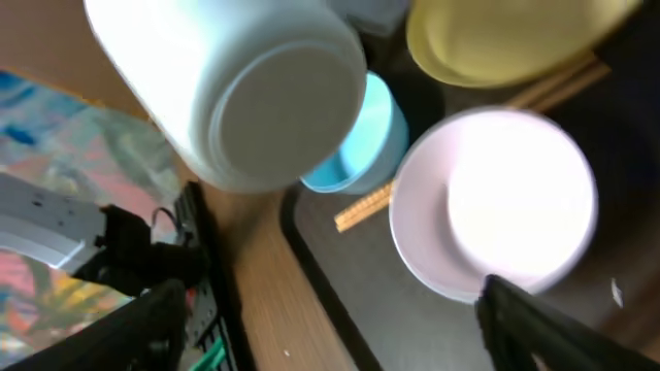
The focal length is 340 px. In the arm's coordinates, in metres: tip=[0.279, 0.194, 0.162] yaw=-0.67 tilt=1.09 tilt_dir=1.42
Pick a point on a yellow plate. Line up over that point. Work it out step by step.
Yellow plate: at (485, 42)
Where the gripper would land: (516, 327)
Error right in the picture ≈ 0.026 m (measured parallel to the ground, though from here the point appears left of the landing spot)
Error up in the picture ≈ 0.223 m
Picture right, in the arm's axes = (cos(yaw), sin(yaw)) = (cos(-0.67), sin(-0.67)) = (0.784, -0.621)
Picture up, in the arm's axes = (-sin(yaw), cos(yaw)) = (0.621, 0.784)
Move = error right × picture right + error up × picture up = 0.026 × (0.784, -0.621) + 0.223 × (0.621, 0.784) = (0.159, 0.159) m
Goal = tip + move = (0.279, 0.194) + (0.159, 0.159) = (0.438, 0.353) m
Length of the move = √(0.159² + 0.159²) = 0.225 m
Already lined up (within 0.02 m)? 0.225 ≥ 0.02, so no
